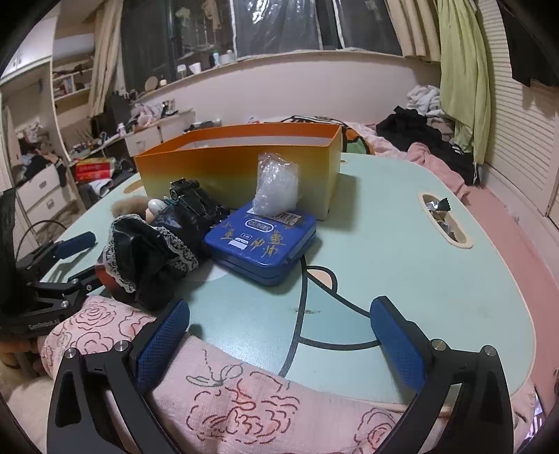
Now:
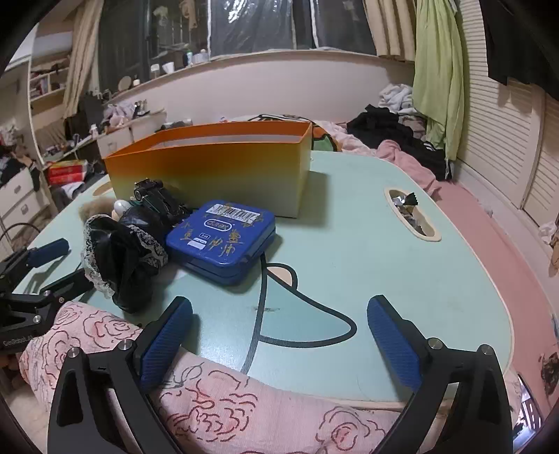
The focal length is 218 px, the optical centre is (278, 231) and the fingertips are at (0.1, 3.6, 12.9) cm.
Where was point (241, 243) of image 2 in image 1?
[283, 244]
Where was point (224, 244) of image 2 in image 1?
[266, 245]
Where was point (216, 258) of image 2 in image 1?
[258, 258]
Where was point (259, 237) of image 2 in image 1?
[300, 239]
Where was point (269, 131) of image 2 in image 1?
[301, 133]
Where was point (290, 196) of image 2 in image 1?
[320, 198]
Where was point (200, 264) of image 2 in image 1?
[241, 264]
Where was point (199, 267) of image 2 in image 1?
[240, 267]
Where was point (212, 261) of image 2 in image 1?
[254, 262]
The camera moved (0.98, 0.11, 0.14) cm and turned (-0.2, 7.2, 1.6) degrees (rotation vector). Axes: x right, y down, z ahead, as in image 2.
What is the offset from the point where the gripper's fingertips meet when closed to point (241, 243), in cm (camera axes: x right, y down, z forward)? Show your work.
In image 1: (283, 244)
Lens distortion: small
Corrected for the turn = (283, 244) rotated by (0.2, -7.2, -1.6) degrees = (256, 244)
Disparity in x = 256 - 241 = 15 px
Pixels from centre = 256 - 278 = -22 px
Depth = (focal length * move right - pixels from centre * move ahead) / disparity = (218 * 0.98 - (-22) * 0.14) / 15 = (213.64 - (-3.08)) / 15 = 216.72 / 15 = 14.4 cm
Right of the camera = (x - centre x) * depth / focal length = (241 - 278) * 14.4 / 218 = -2.4 cm
Down from the camera = (y - centre y) * depth / focal length = (243 - 231) * 14.4 / 218 = 0.8 cm
From the fingertips = (right, down, depth) - fingertips = (-2.4, 0.8, 14.4) - (0.1, 3.6, 12.9) = (-2.5, -2.8, 1.5) cm
Is that point where the fingertips would close? no
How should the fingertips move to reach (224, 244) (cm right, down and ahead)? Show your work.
In image 1: (266, 245)
Lens distortion: small
Corrected for the turn = (266, 245) rotated by (0.2, -7.2, -1.6) degrees = (239, 245)
Disparity in x = 239 - 224 = 15 px
Pixels from centre = 239 - 278 = -39 px
Depth = (focal length * move right - pixels from centre * move ahead) / disparity = (218 * 0.98 - (-39) * 0.14) / 15 = (213.64 - (-5.46)) / 15 = 219.1 / 15 = 14.6 cm
Right of the camera = (x - centre x) * depth / focal length = (224 - 278) * 14.6 / 218 = -3.6 cm
Down from the camera = (y - centre y) * depth / focal length = (244 - 231) * 14.6 / 218 = 0.9 cm
From the fingertips = (right, down, depth) - fingertips = (-3.6, 0.9, 14.6) - (0.1, 3.6, 12.9) = (-3.7, -2.7, 1.7) cm
Is that point where the fingertips would close? no
